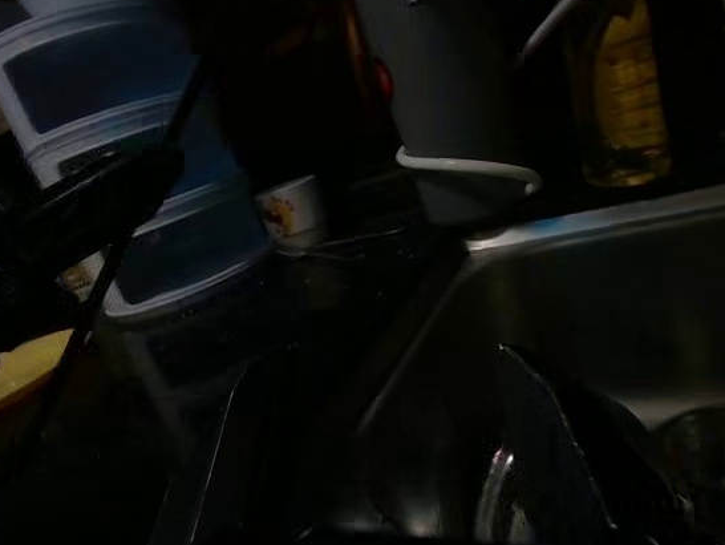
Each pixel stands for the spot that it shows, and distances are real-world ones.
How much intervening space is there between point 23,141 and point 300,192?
301 mm

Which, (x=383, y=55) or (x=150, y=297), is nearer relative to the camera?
(x=383, y=55)

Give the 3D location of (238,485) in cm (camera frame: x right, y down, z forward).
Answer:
(-1.7, 2.8, 7.0)

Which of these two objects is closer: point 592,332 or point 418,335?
point 418,335

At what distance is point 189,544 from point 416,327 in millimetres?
351

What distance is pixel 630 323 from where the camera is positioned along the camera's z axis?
467 millimetres

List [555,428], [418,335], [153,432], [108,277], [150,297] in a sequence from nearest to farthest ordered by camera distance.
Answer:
[555,428] → [108,277] → [153,432] → [418,335] → [150,297]

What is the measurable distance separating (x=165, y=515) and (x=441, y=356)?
359mm

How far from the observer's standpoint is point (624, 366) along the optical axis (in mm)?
478

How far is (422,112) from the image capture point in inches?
19.44

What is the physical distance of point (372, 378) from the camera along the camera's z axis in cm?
34.4

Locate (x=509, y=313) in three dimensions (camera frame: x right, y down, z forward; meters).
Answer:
(0.132, 0.036, 0.484)

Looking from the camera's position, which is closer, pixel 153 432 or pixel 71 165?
pixel 153 432

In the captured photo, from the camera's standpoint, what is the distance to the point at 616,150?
0.475 m

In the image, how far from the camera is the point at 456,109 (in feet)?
1.583

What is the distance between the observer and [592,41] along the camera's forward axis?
1.512 ft

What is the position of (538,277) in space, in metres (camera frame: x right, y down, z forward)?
(0.157, 0.004, 0.482)

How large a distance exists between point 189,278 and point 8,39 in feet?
0.950

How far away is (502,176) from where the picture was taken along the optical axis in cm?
47.7

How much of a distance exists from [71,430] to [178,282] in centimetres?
27.2

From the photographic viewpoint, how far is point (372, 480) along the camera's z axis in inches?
11.89

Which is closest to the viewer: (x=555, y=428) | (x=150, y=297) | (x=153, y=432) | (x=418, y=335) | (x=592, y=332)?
(x=555, y=428)
